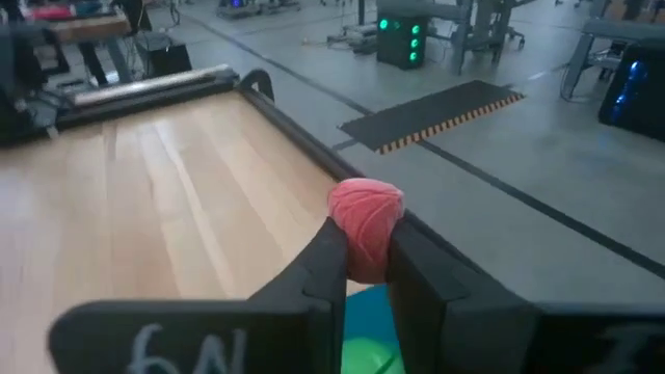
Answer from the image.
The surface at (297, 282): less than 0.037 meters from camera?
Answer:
No
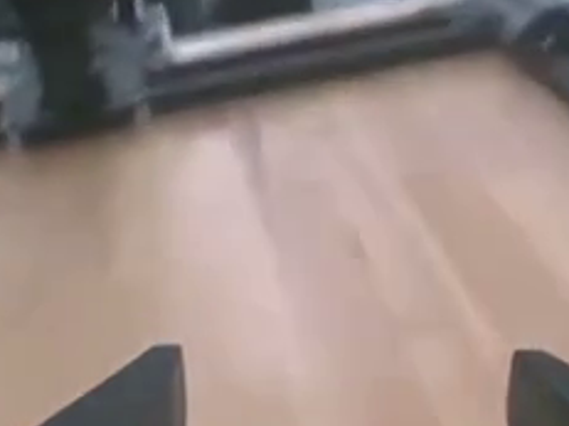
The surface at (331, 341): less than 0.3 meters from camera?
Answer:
No
